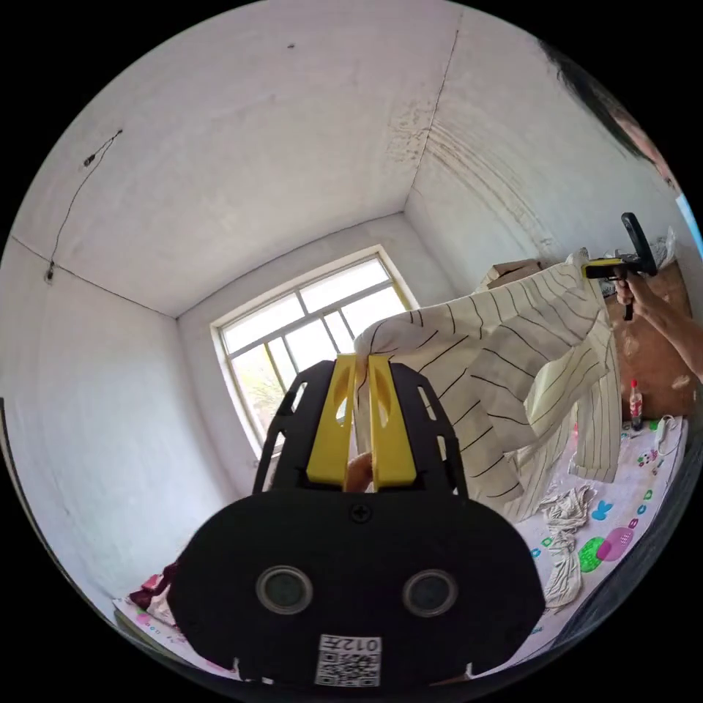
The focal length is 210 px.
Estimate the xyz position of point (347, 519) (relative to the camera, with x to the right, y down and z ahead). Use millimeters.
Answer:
(-2, 43, 44)

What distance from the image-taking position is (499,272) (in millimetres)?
1206

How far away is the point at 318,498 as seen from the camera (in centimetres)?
4.9

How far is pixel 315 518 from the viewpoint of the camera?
44 mm

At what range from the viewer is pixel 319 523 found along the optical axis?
4.3cm

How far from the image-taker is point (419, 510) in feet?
0.15

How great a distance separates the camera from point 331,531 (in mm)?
41

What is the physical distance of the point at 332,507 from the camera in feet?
0.15

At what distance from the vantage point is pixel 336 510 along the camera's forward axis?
0.05 meters

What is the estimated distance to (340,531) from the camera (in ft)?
0.14
